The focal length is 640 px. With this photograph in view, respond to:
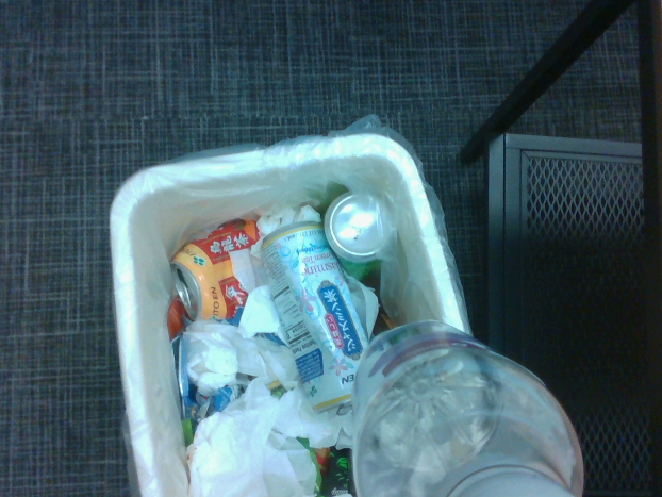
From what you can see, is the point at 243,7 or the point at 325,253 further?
the point at 243,7

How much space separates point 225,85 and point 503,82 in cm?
37.8

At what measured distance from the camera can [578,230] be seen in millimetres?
811

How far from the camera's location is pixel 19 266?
79.3cm

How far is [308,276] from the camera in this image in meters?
0.626

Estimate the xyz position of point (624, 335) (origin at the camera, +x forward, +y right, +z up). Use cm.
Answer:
(79.7, 35.9, -10.7)

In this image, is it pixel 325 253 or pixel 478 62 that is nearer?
pixel 325 253

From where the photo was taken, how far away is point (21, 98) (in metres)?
0.825

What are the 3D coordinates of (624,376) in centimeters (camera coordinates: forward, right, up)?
(79.0, 35.5, -15.5)

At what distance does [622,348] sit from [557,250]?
0.141 meters

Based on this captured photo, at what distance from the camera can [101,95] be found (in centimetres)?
83.5

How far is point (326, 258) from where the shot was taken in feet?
2.077

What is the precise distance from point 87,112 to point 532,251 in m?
0.589

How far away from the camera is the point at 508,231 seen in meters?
0.805

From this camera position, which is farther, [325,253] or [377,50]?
[377,50]

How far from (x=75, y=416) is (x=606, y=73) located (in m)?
0.835

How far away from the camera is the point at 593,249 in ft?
2.654

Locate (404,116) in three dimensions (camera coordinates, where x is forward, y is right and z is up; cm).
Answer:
(86.6, 9.9, 17.8)

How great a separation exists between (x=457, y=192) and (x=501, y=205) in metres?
0.070

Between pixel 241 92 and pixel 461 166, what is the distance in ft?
1.013

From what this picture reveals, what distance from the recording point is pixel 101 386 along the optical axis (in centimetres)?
78.0
